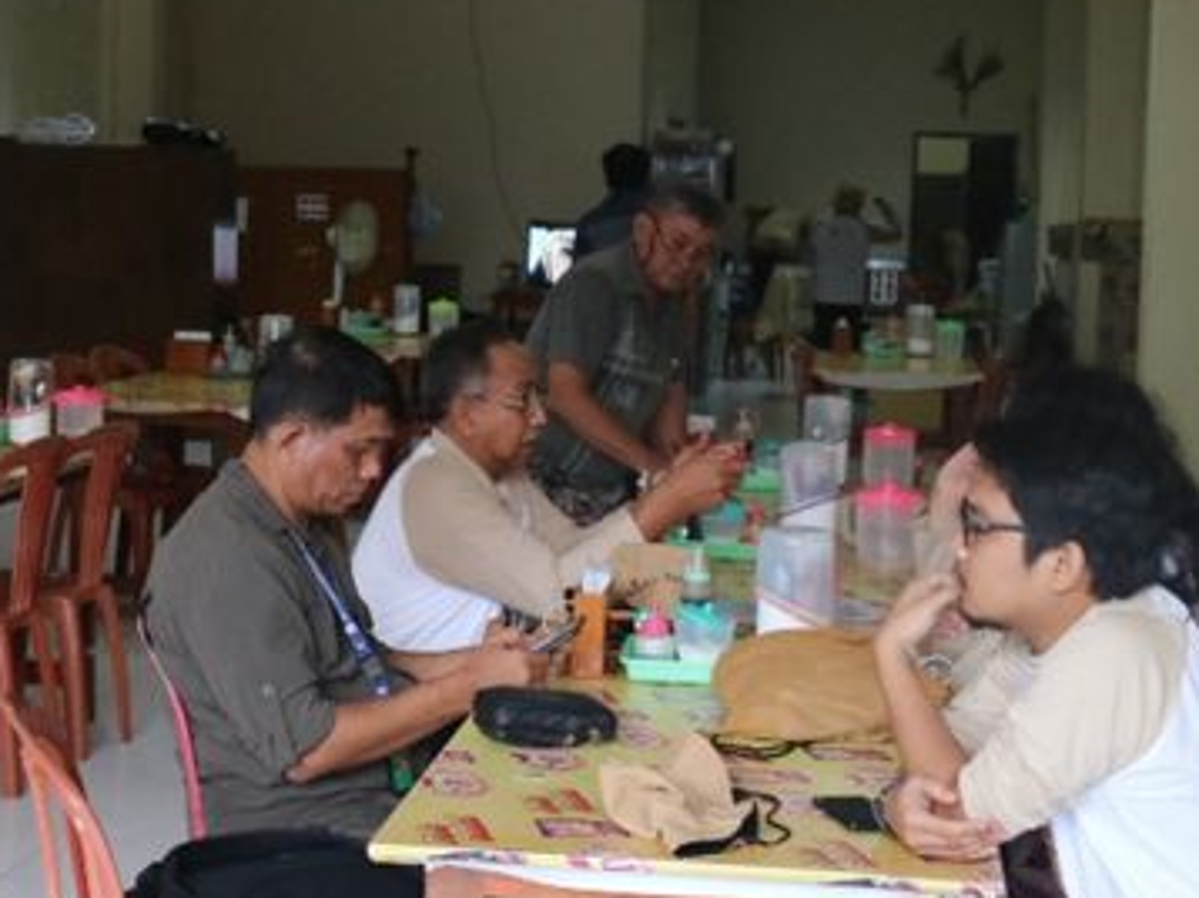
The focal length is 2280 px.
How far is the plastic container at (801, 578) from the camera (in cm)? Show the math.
Endpoints: (794, 524), (794, 629)
Actual size ~ 16.6 cm
Size in pixels = 629 - 524 = 105 px
Distance from the camera = focal length * actual size / size in pixels = 2280 * 16.6 / 105 = 360.5 cm
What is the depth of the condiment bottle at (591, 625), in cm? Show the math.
Endpoints: (589, 572), (585, 680)
Actual size ~ 15.8 cm
Size in pixels = sqrt((589 - 585)**2 + (680 - 572)**2) = 108 px
Distance from the camera = focal length * actual size / size in pixels = 2280 * 15.8 / 108 = 333.6 cm
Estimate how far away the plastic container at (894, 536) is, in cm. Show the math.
Endpoints: (889, 482), (889, 576)
Actual size ~ 17.3 cm
Size in pixels = 576 - 482 = 94 px
Distance from the camera = focal length * actual size / size in pixels = 2280 * 17.3 / 94 = 419.6 cm
